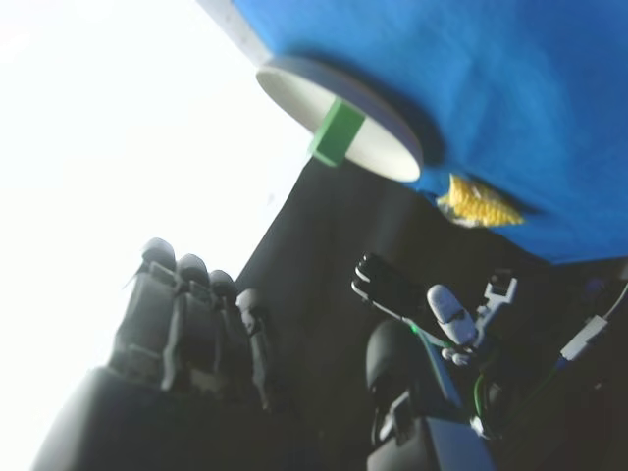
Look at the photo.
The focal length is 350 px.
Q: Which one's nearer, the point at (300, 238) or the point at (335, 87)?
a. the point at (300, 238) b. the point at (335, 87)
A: b
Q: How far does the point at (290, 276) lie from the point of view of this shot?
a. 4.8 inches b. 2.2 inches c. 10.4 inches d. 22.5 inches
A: d
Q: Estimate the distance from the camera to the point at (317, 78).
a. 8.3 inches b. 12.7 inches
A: a
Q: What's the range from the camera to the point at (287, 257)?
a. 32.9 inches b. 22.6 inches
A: b
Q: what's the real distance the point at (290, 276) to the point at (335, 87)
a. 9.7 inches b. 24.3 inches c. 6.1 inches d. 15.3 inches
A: d
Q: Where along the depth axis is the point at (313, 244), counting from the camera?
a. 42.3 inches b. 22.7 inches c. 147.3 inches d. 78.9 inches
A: b
